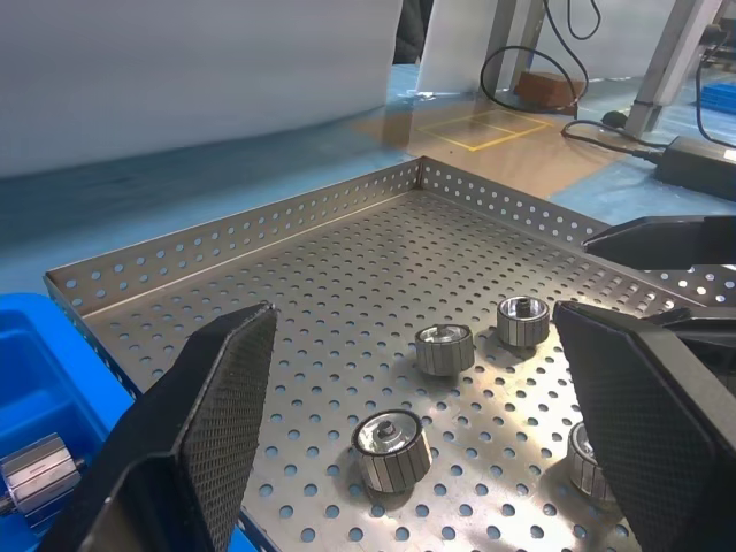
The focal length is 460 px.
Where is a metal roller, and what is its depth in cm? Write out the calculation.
Pixel: (389, 439)
Edge pixels: (380, 413), (404, 489)
Apparent size = √((404 − 380)² + (489 − 413)²) = 80 px
Actual size ≈ 3.7 cm
Depth = focal length × actual size / apparent size = 460 × 3.7 / 80 = 21.3 cm
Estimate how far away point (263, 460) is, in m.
0.226
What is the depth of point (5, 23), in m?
0.380
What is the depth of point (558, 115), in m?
0.950
